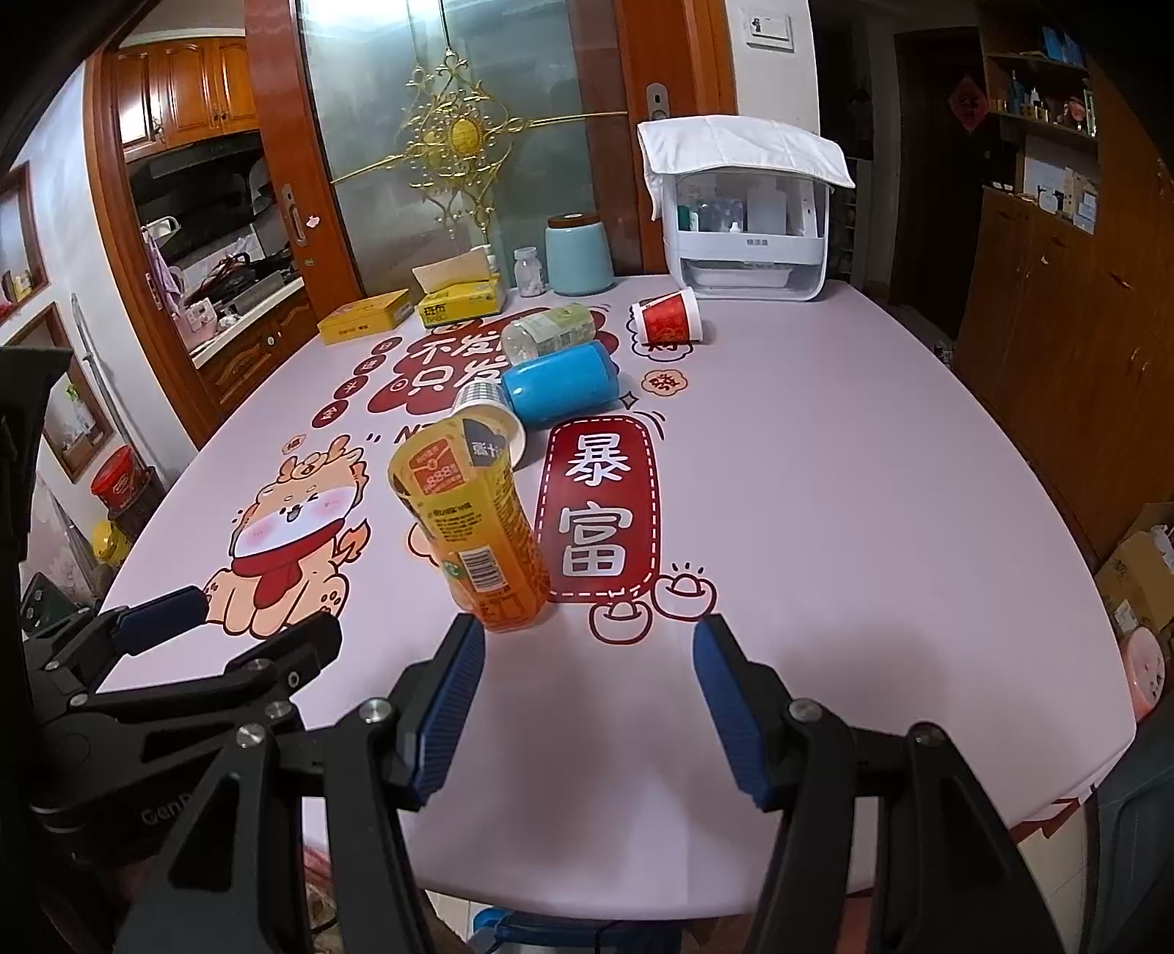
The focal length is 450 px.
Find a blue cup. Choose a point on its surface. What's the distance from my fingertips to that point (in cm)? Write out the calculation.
Where the fingertips would meet: pixel (592, 629), depth ≈ 12.9 cm
Blue cup: pixel (548, 389), depth ≈ 40.0 cm
Ahead = object depth − fingertip depth = 40.0 − 12.9 = 27.1 cm
Right of the fingertips ≈ -3.8 cm
Down from the fingertips ≈ -14.3 cm
Distance = √(ahead² + right² + down²) = √(27.1² + (-3.8)² + (-14.3)²) = 30.9 cm
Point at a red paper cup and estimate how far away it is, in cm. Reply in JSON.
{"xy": [670, 319], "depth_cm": 49.4}
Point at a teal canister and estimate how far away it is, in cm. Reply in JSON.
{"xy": [577, 249], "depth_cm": 63.8}
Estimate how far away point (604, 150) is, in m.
0.627
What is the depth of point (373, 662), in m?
0.269
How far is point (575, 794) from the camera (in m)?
0.203
